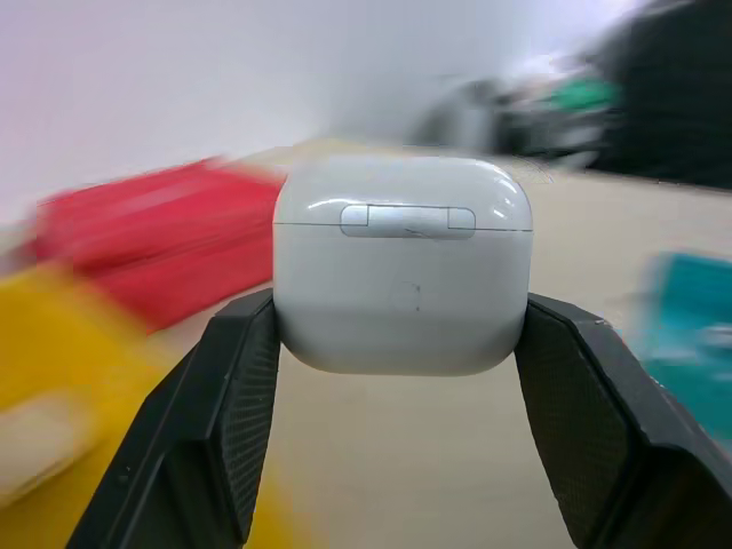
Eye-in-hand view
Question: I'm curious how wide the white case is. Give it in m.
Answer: Around 0.049 m across.

